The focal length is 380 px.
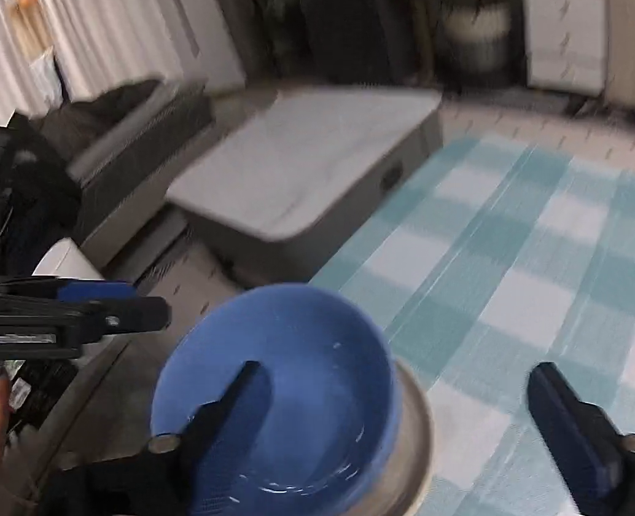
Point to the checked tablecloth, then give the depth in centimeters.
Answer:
(628, 287), 28.0 centimeters

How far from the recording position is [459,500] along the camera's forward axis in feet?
0.73

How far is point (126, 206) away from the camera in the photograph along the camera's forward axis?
4.539 feet

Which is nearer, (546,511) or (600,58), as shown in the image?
(546,511)

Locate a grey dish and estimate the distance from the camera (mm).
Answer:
(407, 465), 241 mm

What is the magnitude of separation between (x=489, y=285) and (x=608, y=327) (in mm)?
129

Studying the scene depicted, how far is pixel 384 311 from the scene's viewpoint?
0.37 metres

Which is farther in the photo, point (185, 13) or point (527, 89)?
point (185, 13)

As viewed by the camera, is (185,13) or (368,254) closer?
(368,254)

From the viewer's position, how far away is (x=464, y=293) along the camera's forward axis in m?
0.35

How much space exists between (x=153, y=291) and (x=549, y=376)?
1.40 metres

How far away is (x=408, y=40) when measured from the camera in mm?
1762

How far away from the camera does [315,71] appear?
2168mm

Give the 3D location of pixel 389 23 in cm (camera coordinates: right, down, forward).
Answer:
(30.7, -121.5, 164.9)

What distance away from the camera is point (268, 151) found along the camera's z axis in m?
0.93

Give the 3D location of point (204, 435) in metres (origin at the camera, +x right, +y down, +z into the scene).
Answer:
(-0.030, 0.043, 0.085)

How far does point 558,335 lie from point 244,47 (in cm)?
284.4

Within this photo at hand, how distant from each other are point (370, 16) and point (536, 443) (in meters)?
1.96

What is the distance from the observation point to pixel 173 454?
0.253 ft
